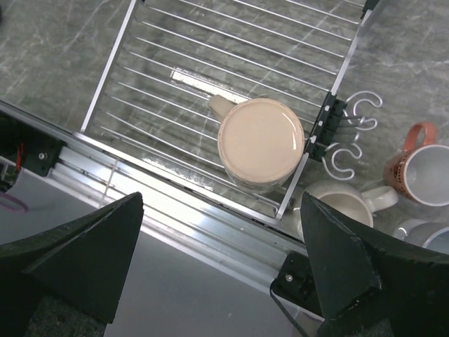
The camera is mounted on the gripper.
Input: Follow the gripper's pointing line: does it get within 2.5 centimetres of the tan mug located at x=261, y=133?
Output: Nope.
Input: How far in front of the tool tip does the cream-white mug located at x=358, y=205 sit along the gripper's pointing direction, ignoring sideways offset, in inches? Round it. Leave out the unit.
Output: 4
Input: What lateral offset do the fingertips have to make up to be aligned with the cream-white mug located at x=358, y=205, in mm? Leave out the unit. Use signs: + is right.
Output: 154
